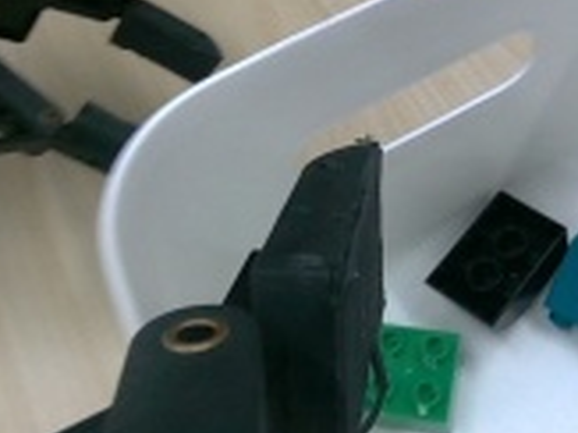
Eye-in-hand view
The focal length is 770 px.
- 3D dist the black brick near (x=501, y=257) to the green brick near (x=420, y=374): 2.0 inches
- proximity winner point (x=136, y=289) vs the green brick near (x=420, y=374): Point (x=136, y=289)
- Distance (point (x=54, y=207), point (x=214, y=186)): 6.6 inches
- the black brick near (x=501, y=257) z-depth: 10.9 inches
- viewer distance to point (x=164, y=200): 7.5 inches
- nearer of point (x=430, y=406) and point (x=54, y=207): Point (x=430, y=406)
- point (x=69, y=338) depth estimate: 12.8 inches
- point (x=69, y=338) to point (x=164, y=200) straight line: 6.0 inches
